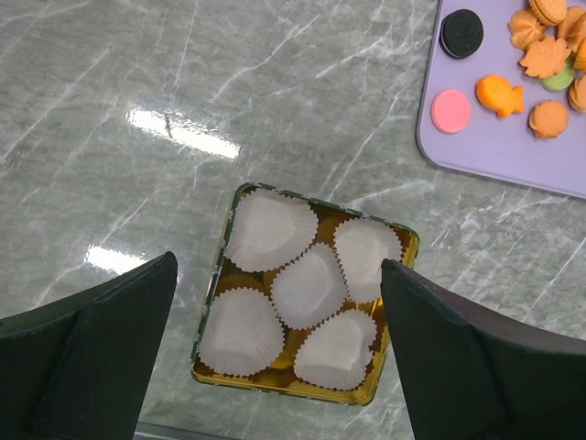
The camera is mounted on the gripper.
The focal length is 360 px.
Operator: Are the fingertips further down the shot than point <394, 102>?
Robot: Yes.
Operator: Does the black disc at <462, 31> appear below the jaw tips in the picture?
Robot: No.
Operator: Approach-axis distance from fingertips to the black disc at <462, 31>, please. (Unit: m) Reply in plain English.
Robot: The approach depth from the fingertips to the black disc at <462, 31> is about 0.298 metres.
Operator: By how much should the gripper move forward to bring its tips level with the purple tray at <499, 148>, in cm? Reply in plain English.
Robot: The gripper's remaining advance to be level with the purple tray at <499, 148> is 23.5 centimetres.
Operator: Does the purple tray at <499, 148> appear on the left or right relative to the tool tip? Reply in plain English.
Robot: The side of the gripper that the purple tray at <499, 148> is on is the right.
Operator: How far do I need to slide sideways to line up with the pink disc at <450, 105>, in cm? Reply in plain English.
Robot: The left/right displacement of the pink disc at <450, 105> relative to the tool tip is 16.8 centimetres to the right.
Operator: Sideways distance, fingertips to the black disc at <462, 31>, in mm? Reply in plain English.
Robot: The left/right displacement of the black disc at <462, 31> relative to the tool tip is 175 millimetres to the right.
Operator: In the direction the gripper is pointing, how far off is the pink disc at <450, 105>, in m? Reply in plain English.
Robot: Along the tool axis, the pink disc at <450, 105> sits beyond the tool tip by 0.249 metres.
